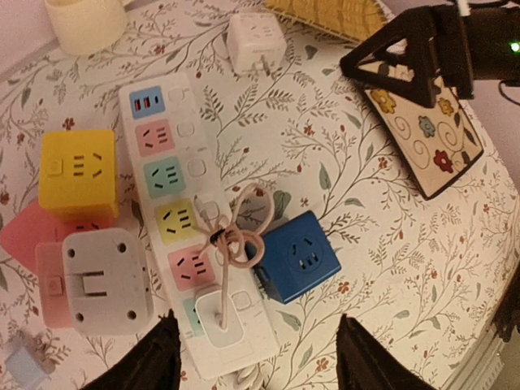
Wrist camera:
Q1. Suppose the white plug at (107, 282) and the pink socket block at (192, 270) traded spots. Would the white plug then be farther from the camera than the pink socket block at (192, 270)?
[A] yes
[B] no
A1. A

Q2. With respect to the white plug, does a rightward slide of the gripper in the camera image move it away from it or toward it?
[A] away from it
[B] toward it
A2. A

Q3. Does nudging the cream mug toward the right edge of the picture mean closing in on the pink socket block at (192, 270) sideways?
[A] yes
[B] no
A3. A

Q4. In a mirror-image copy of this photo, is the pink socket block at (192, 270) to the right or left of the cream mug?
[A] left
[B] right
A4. A

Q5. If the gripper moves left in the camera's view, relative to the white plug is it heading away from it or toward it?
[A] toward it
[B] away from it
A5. A

